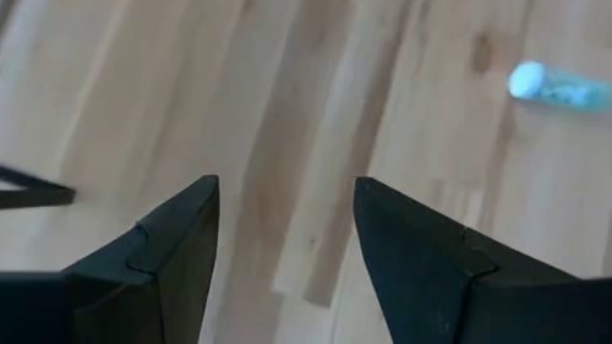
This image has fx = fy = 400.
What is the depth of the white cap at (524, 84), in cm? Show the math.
Physical span ≈ 2.8 cm
Edges: (521, 98), (530, 61)
Span in pixels = √((530 − 521)² + (98 − 61)²) = 38 px
Depth = focal length × physical span ÷ span in pixels = 400 × 2.8 ÷ 38 = 29.5 cm
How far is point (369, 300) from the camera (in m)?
0.28
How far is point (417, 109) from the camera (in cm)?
30.5
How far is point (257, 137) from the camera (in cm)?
30.0
